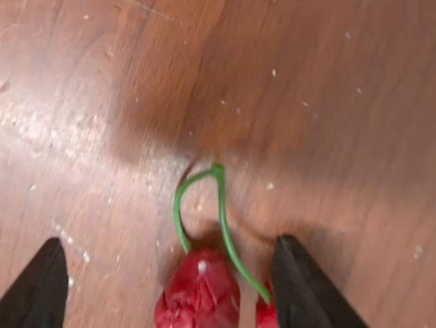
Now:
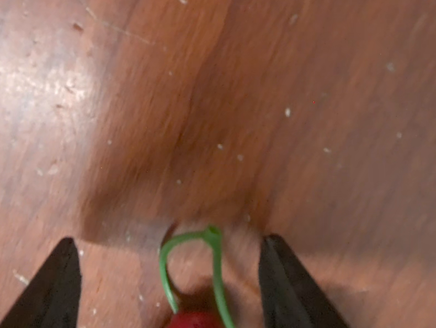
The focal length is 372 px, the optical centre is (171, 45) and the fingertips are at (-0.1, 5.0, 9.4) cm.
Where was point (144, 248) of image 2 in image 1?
[162, 195]
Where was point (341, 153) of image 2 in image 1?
[316, 106]
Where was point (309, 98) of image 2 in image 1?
[290, 61]
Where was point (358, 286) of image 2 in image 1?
[337, 226]
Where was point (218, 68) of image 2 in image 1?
[220, 37]
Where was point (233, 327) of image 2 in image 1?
[236, 262]
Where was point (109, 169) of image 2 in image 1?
[136, 122]
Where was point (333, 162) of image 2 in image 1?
[310, 114]
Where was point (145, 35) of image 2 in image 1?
[167, 12]
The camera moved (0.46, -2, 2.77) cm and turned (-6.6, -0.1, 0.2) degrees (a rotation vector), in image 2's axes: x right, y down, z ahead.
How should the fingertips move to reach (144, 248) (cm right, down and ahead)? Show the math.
Same point in image 1: (162, 195)
Lens distortion: small
With the camera's turn undone = (162, 195) rotated by (6.6, 0.1, -0.2) degrees = (163, 147)
Disparity in y = 147 - 248 = -101 px
Pixels from centre = 147 - 45 = 102 px
Depth = (focal length × move down - pixels from centre × move ahead) / disparity = (372 × (-2) - 102 × 2.77) / (-101) = (-744 - 282.54) / (-101) = -1026.54 / (-101) = 10.2 cm
Right of the camera ≈ -0.7 cm
Down from the camera ≈ 5.2 cm
From the fingertips = (right, down, depth) - fingertips = (-0.7, 5.2, 10.2) - (-0.1, 5.0, 9.4) = (-0.6, 0.2, 0.8) cm
Would the fingertips close on that exact spot? maybe
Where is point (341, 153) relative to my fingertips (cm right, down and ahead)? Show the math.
Same point in image 1: (316, 106)
Lens distortion: small
With the camera's turn undone = (316, 106) rotated by (6.6, 0.1, -0.2) degrees = (315, 62)
Disparity in y = 62 - 153 = -91 px
Pixels from centre = 62 - 45 = 17 px
Depth = (focal length × move down - pixels from centre × move ahead) / disparity = (372 × (-2) - 17 × 2.77) / (-91) = (-744 - 47.09) / (-91) = -791.09 / (-91) = 8.7 cm
Right of the camera = (x - centre x) × depth / focal length = (341 - 171) × 8.7 / 372 = 4.0 cm
Down from the camera = (y - centre y) × depth / focal length = (153 - 45) × 8.7 / 372 = 2.5 cm
From the fingertips = (right, down, depth) - fingertips = (4.0, 2.5, 8.7) - (-0.1, 5.0, 9.4) = (4.1, -2.5, -0.7) cm
Would the fingertips close on that exact spot? no
